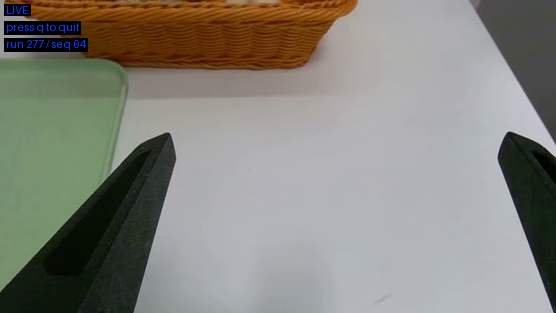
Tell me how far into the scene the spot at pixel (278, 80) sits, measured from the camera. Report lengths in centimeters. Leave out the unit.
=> 43.3
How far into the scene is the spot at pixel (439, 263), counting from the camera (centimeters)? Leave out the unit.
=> 31.1
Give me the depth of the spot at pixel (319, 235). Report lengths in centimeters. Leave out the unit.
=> 32.3
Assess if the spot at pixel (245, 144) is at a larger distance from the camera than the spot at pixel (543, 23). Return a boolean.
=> False
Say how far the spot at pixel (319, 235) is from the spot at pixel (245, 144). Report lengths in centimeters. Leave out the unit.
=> 10.8
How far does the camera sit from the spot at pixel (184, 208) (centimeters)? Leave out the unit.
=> 33.4
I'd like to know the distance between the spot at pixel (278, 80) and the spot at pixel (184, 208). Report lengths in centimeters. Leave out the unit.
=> 17.0
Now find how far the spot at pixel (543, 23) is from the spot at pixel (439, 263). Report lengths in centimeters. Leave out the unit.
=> 52.7
